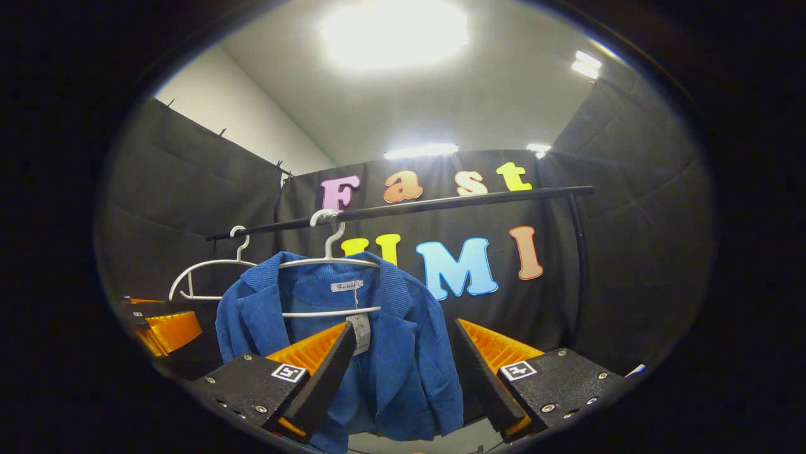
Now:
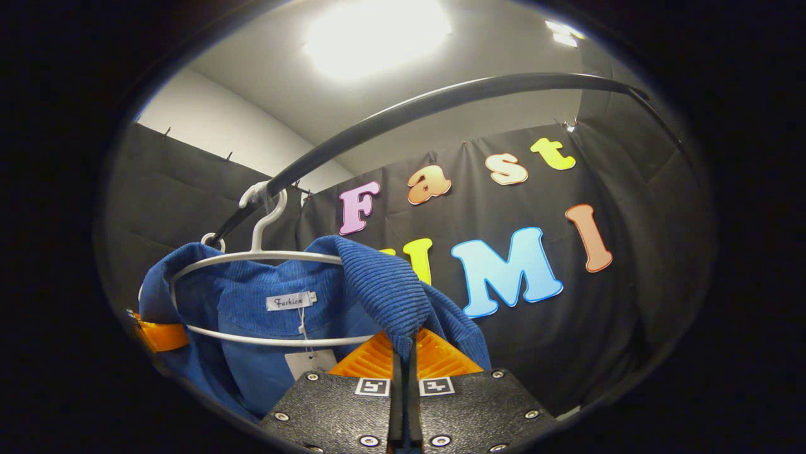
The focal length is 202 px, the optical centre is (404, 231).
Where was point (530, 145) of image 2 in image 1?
[497, 167]
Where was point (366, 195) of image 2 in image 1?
[347, 187]
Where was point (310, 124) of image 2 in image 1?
[299, 105]
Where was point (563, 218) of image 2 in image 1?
[508, 234]
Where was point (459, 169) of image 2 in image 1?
[431, 179]
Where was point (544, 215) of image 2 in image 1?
[494, 230]
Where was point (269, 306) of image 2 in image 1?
[333, 289]
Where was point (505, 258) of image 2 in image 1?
[456, 259]
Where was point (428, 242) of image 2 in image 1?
[397, 237]
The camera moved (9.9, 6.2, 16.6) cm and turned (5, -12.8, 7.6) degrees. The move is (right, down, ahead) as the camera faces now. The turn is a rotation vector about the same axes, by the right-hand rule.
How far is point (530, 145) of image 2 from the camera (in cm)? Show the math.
Same point in image 1: (497, 167)
Lens distortion: too large to triangulate
Depth by eye ≈ 78.9 cm
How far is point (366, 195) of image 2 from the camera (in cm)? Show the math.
Same point in image 1: (347, 187)
Lens distortion: too large to triangulate
Depth by eye ≈ 111.4 cm
